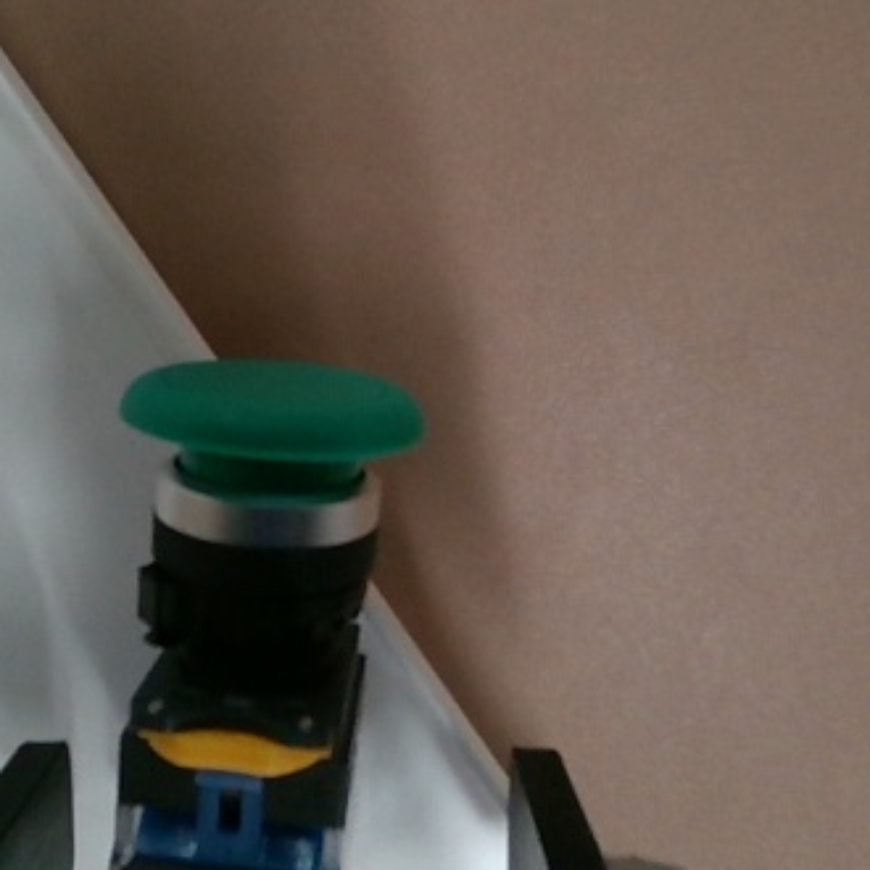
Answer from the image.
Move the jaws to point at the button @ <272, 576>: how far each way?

0.0 in left, 1.8 in up.

